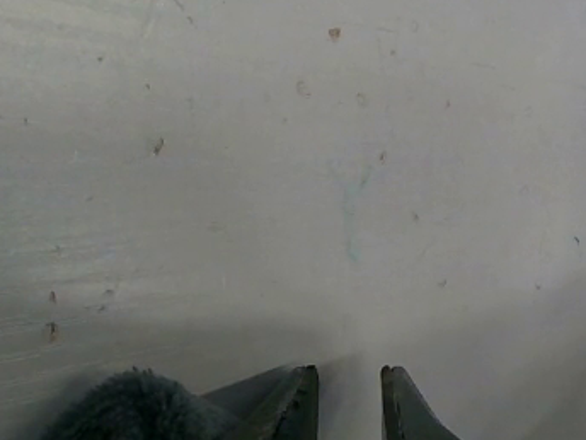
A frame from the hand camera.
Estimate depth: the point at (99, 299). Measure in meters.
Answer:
~0.118 m
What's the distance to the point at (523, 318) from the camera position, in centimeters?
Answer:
~21.7 cm
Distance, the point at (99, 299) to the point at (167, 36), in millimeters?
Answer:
~47 mm
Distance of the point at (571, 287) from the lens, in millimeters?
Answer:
~239 mm
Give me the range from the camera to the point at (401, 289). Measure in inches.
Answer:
~6.8 in
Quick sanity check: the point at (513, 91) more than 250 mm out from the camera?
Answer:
No
